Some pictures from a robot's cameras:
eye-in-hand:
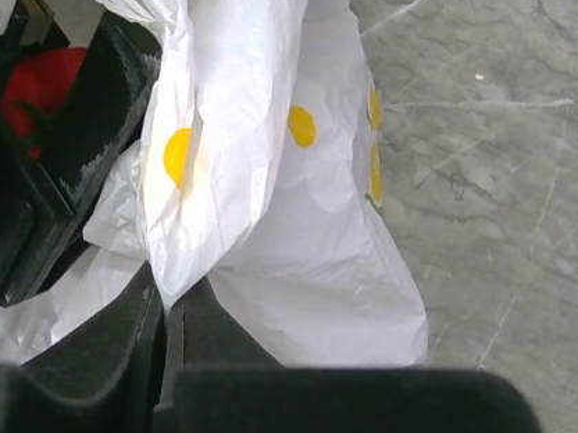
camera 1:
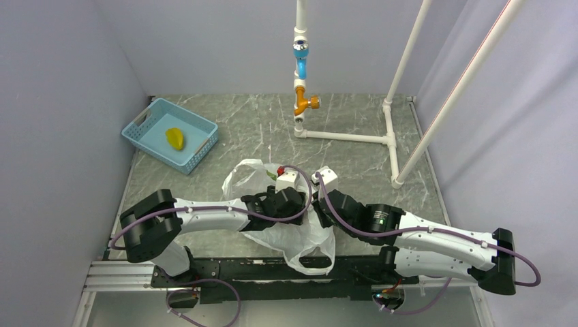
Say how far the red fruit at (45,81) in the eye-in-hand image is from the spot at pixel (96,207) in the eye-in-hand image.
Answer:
I'd say 38 millimeters.
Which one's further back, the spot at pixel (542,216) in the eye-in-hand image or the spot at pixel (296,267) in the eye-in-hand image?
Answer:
Farther: the spot at pixel (542,216) in the eye-in-hand image
